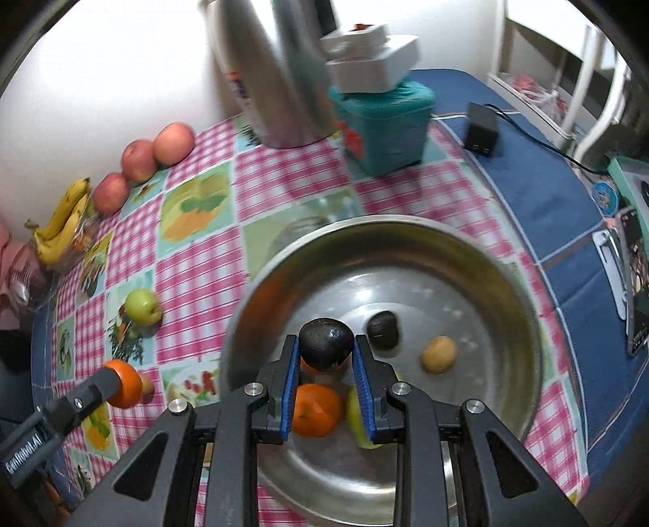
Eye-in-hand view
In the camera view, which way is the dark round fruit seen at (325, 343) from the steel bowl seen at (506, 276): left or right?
Left.
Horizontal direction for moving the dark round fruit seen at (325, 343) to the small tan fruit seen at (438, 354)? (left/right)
Right.
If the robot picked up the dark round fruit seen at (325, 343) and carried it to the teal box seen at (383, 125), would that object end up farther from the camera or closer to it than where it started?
Farther.
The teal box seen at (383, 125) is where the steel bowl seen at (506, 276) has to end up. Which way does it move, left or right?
Left.
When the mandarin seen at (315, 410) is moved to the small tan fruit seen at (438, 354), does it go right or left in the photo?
Right.
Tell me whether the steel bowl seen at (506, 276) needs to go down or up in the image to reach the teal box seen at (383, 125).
Up.
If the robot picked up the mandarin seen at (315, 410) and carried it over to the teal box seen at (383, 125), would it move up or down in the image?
Up.
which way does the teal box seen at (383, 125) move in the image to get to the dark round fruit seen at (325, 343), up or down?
Down.
